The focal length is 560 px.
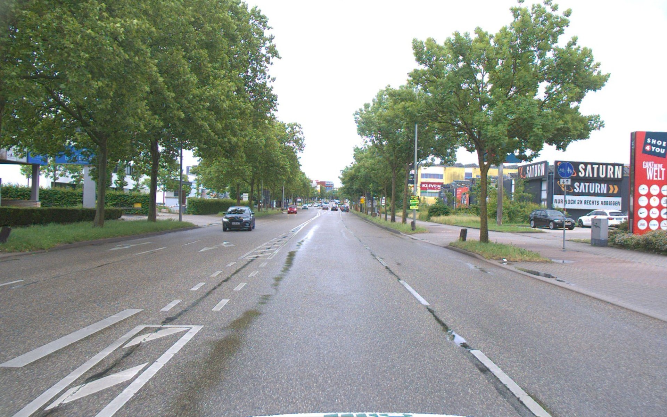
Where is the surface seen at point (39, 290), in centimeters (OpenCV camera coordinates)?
(-534, 145, 1000)

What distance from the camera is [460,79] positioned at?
66.4 ft

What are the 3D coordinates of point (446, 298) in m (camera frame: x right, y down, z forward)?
(1.88, 1.55, 9.81)

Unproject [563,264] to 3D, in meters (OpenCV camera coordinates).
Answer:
(6.12, 1.56, 15.32)

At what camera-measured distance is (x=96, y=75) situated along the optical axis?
58.0 ft

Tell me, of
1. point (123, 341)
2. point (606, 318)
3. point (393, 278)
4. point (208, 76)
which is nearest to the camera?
point (123, 341)

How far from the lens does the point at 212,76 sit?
27.4 metres

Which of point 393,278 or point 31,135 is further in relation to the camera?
point 31,135

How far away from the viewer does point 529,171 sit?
203 ft

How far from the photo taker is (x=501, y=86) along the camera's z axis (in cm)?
1915

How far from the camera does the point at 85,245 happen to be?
69.7ft

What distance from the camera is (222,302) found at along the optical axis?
881 centimetres

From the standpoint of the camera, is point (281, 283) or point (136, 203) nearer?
point (281, 283)

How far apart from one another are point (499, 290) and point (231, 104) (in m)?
19.5

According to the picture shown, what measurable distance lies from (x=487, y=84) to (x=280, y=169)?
149 ft

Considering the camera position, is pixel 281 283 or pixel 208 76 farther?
pixel 208 76

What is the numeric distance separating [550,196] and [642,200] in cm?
3652

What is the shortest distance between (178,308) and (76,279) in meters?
4.42

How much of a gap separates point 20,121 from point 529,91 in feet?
73.6

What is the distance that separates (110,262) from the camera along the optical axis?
14.8 metres

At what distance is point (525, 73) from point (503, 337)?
13.5 metres

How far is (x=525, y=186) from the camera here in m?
61.4

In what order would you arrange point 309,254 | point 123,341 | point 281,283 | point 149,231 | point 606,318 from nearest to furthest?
point 123,341, point 606,318, point 281,283, point 309,254, point 149,231
